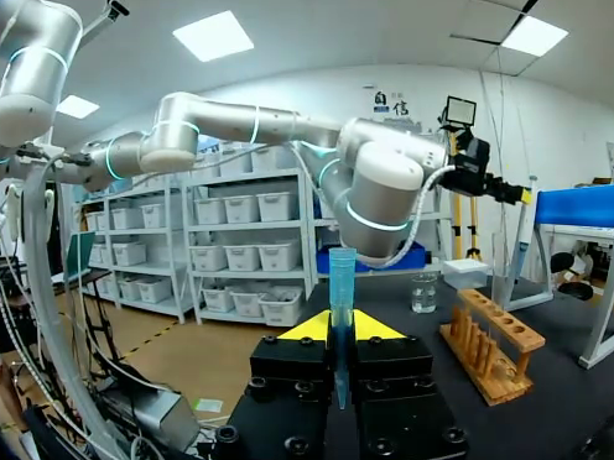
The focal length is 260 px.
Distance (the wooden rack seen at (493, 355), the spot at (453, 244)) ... 1.80 m
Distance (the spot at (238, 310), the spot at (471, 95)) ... 3.28 m
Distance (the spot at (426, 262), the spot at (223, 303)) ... 1.84 m
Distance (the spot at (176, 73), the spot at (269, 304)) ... 2.64 m
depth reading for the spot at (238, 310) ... 2.24 m
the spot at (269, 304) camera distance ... 2.04 m
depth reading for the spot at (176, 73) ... 2.30 m
